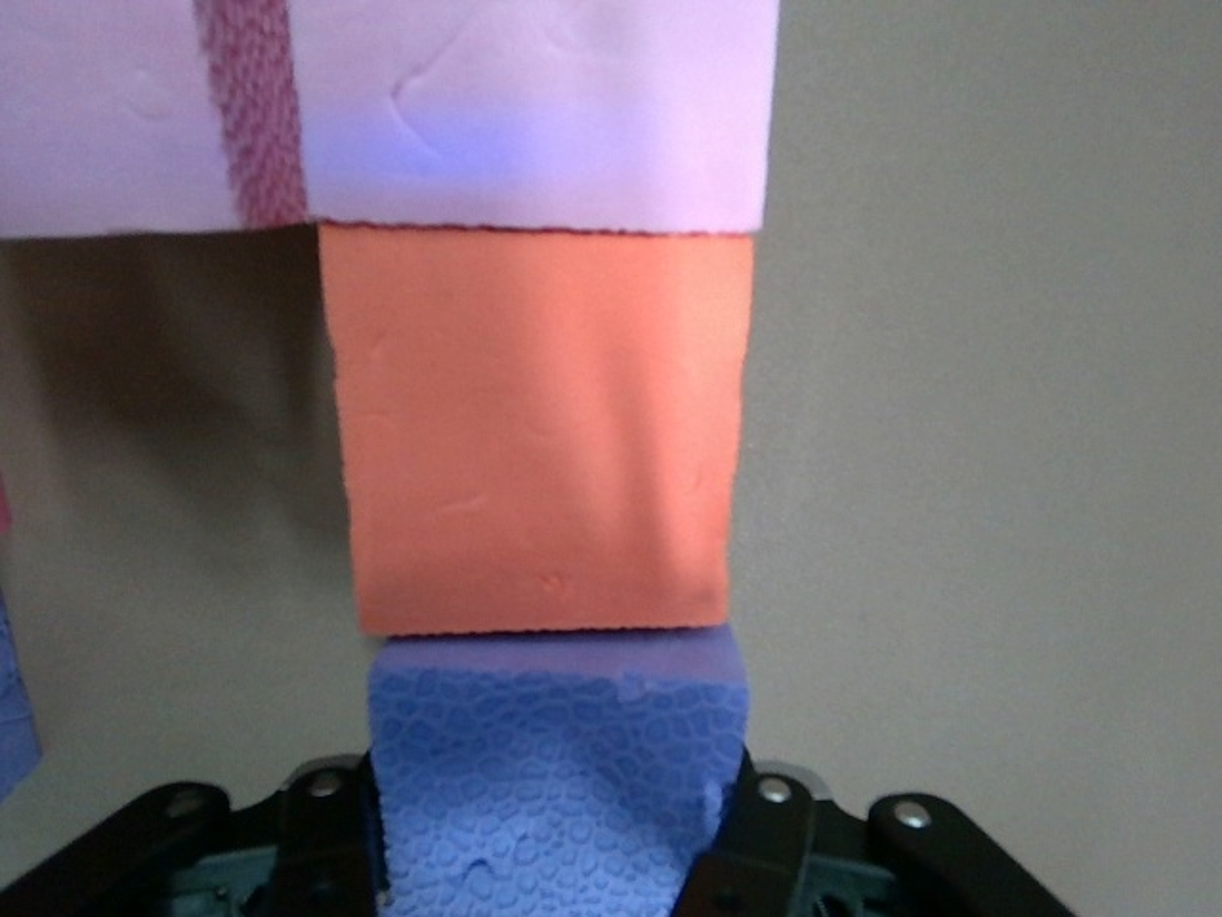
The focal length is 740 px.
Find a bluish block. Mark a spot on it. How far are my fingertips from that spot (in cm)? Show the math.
Where the fingertips would meet: pixel (570, 746), depth ≈ 16.4 cm
Bluish block: pixel (558, 768), depth ≈ 11.2 cm
Ahead = object depth - fingertip depth = 11.2 - 16.4 = -5.2 cm
Right of the fingertips ≈ 0.1 cm
Down from the fingertips ≈ -1.6 cm
Straight-line distance = sqrt(ahead^2 + right^2 + down^2) = sqrt((-5.2)^2 + 0.1^2 + (-1.6)^2) = 5.4 cm
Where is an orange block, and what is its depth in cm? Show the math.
Location: (537, 383)
Edges: (340, 429), (737, 429)
Size in pixels = 737 - 340 = 397 px
True size ≈ 5.7 cm
Distance = focal length * true size / size in pixels = 740 * 5.7 / 397 = 10.6 cm
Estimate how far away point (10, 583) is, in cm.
16.5
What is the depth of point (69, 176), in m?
0.089
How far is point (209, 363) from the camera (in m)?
0.154
